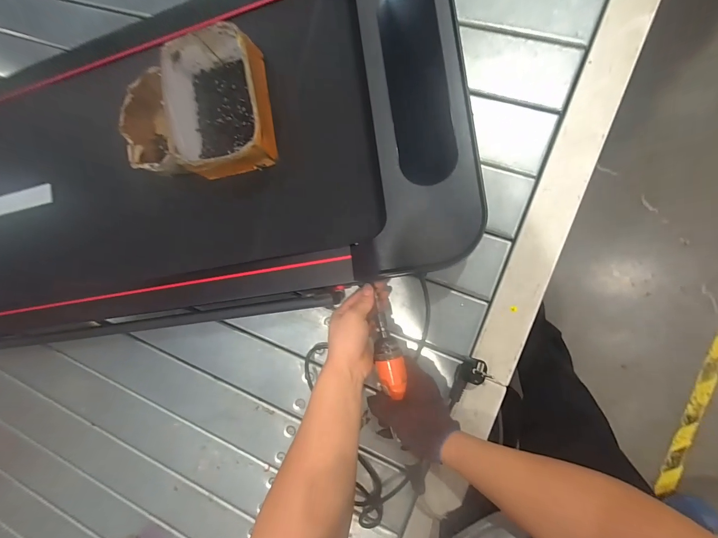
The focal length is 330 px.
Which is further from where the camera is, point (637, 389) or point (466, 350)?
point (637, 389)

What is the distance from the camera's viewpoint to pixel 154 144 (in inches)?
20.93

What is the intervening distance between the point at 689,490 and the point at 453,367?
127.4 cm

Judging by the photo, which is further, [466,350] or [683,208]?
[683,208]

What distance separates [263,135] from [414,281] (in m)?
0.31

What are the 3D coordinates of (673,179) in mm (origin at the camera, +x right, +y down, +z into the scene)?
(1050, -297, 1090)

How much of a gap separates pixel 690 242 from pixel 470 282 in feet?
3.67

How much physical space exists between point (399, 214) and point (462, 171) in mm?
93

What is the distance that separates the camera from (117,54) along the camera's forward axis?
1004mm

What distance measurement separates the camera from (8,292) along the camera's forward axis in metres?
0.82

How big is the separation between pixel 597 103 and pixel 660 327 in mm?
1016

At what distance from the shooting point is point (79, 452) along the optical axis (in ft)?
2.41

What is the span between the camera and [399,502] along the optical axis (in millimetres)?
531

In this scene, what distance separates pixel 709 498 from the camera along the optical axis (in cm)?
107.4

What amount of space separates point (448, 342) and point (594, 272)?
94.1 centimetres

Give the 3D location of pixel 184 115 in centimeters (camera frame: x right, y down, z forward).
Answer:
(-26.5, -23.4, 50.3)

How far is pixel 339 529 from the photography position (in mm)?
346

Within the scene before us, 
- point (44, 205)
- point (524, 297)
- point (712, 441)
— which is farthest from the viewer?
point (712, 441)

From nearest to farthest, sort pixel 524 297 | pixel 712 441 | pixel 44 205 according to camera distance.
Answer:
1. pixel 524 297
2. pixel 44 205
3. pixel 712 441

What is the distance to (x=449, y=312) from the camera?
1.701 feet

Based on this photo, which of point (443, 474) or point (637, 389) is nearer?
point (443, 474)

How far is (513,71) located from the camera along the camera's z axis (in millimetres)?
510

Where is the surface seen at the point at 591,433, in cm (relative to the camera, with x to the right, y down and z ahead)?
(55.8, 39.4, 78.1)
